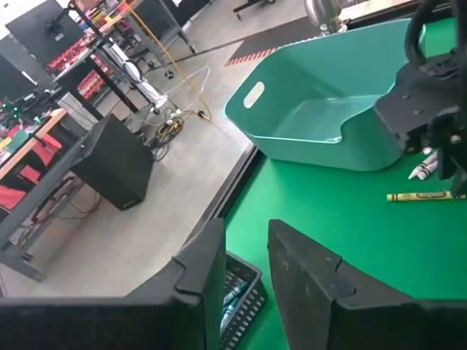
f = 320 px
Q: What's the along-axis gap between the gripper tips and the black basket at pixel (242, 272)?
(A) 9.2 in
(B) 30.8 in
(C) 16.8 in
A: A
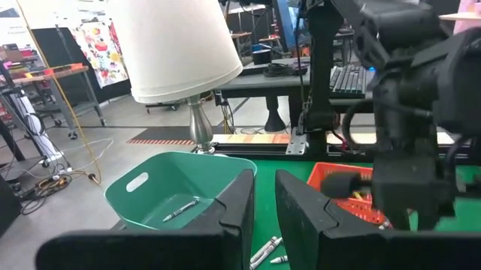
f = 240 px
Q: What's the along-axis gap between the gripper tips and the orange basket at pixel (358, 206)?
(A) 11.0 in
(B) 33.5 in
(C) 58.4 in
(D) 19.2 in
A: A
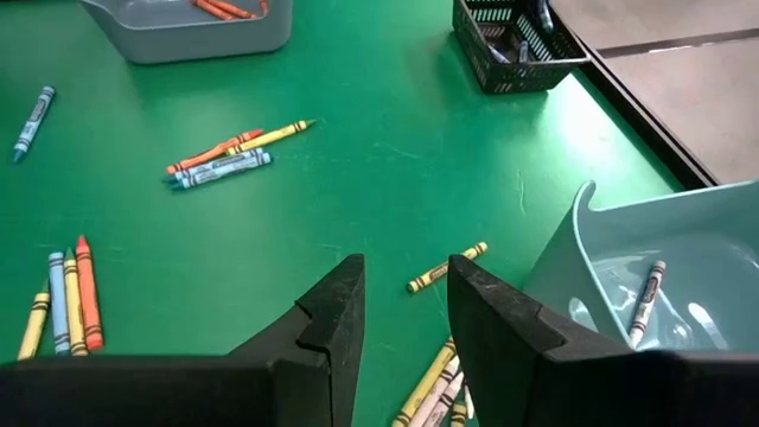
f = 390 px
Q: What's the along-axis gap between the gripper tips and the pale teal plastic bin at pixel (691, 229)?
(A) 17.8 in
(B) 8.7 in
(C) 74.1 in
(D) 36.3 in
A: B
